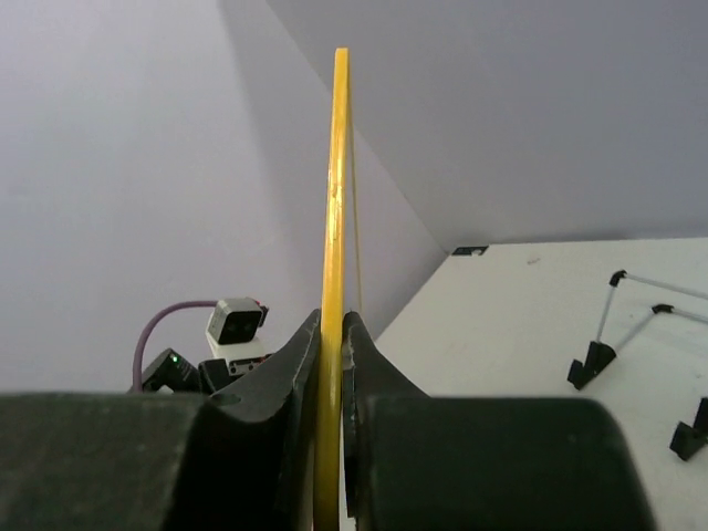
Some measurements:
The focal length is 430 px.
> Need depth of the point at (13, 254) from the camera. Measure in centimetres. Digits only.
71.3
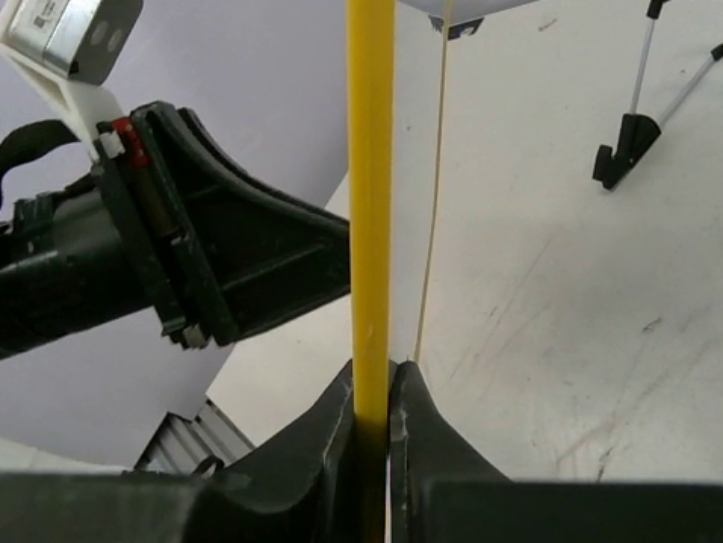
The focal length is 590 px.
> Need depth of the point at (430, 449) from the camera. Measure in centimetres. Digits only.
8.8
